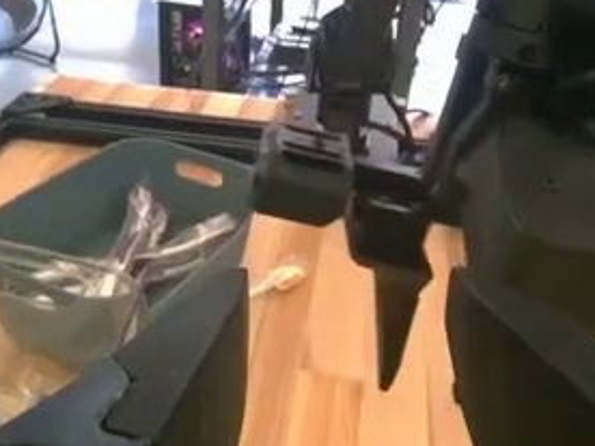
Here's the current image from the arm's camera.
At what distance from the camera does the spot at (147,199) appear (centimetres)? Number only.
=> 60.8
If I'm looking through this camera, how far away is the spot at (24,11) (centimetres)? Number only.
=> 330.7
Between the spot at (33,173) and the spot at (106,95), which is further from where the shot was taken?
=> spot at (106,95)
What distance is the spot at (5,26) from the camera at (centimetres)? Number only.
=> 329.5
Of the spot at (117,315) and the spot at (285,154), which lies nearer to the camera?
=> spot at (285,154)
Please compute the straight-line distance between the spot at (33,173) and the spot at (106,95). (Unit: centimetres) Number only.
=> 20.4
